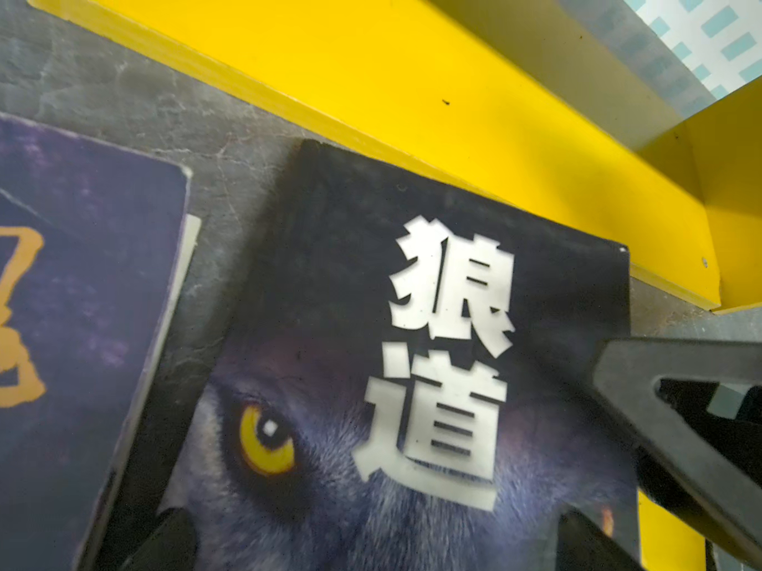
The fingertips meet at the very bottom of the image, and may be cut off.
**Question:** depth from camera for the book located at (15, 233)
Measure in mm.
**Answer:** 84 millimetres

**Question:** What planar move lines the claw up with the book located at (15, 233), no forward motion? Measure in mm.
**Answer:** 80 millimetres to the left / 67 millimetres up

